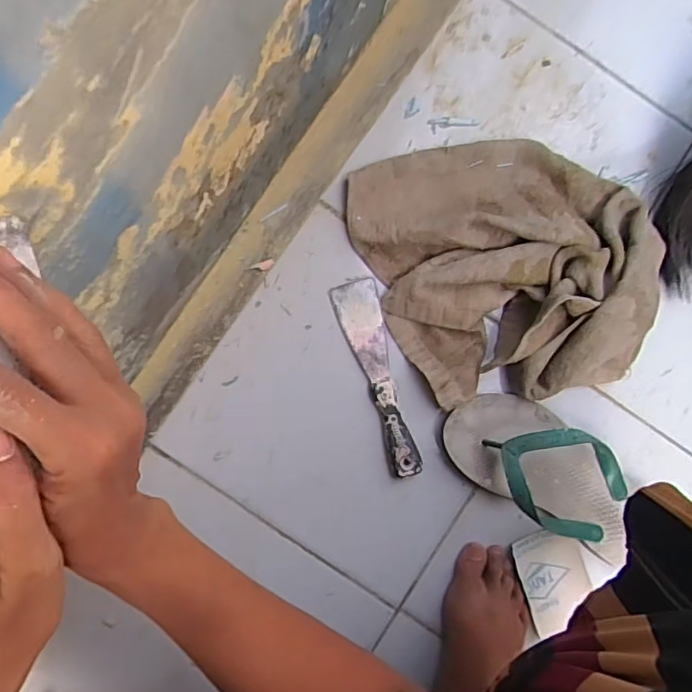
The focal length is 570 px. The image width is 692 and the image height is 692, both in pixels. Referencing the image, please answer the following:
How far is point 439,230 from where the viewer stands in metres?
0.56

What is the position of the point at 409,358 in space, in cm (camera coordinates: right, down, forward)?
(6.4, 1.3, 57.7)

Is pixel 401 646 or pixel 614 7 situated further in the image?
pixel 614 7

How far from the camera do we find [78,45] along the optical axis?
0.730 ft

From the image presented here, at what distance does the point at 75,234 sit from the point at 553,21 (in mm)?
573

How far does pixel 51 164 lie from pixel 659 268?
1.862 ft

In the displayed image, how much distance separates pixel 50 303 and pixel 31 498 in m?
0.08

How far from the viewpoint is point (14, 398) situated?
0.692 ft

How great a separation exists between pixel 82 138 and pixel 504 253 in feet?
1.30

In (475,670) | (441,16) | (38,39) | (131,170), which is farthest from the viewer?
(441,16)

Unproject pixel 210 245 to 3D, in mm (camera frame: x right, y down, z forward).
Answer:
(-127, -94, 532)

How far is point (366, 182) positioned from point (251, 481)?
32.4 centimetres

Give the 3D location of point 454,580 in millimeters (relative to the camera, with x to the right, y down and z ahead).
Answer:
(109, 235, 569)

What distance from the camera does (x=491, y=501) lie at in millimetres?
577

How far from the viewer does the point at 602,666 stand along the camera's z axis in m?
0.26

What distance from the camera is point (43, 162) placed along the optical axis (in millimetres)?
246

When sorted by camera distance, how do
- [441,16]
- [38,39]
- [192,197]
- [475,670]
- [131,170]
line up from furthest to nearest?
[441,16]
[475,670]
[192,197]
[131,170]
[38,39]

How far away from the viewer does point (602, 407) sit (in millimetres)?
596

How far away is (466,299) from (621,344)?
152 millimetres

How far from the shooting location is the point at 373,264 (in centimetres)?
58.6

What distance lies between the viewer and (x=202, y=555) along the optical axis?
0.31 meters

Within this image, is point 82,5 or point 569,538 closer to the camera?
point 82,5

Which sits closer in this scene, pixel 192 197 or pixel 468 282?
pixel 192 197
